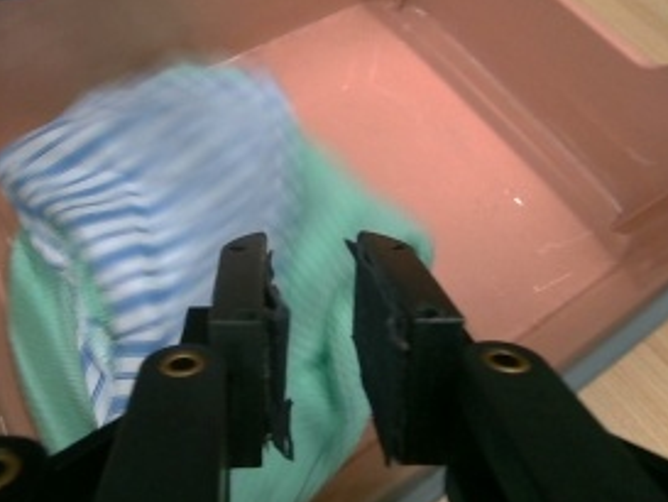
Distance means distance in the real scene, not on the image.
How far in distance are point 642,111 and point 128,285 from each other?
0.654ft

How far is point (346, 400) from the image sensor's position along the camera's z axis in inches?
6.68

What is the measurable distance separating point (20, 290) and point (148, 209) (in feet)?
0.18

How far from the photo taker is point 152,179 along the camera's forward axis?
179mm

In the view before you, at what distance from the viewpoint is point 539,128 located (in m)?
0.25

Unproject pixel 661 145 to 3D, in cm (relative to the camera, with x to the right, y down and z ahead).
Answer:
(12.2, -4.0, 21.5)

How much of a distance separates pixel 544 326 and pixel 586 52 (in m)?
0.11

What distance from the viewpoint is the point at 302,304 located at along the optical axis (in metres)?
0.18

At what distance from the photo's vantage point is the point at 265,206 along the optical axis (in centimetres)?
18.7

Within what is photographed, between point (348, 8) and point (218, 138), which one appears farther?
point (348, 8)

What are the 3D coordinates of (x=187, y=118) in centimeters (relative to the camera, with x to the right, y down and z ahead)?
(-5.5, -5.0, 19.4)

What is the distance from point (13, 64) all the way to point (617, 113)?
0.763 ft

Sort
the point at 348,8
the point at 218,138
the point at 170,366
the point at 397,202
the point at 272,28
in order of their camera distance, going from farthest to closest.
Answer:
the point at 348,8
the point at 272,28
the point at 397,202
the point at 218,138
the point at 170,366

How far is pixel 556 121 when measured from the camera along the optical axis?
24.5cm

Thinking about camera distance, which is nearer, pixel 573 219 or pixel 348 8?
pixel 573 219

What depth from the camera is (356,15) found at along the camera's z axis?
0.889 ft

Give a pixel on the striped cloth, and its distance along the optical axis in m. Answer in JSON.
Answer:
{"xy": [143, 177], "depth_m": 0.179}

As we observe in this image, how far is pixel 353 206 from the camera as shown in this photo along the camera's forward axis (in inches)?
8.28
